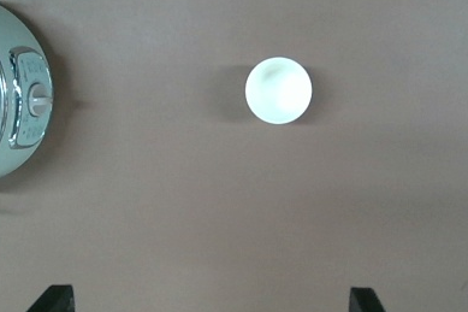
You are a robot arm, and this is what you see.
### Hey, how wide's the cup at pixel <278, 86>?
~7.8 cm

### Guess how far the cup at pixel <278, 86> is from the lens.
~57.9 cm

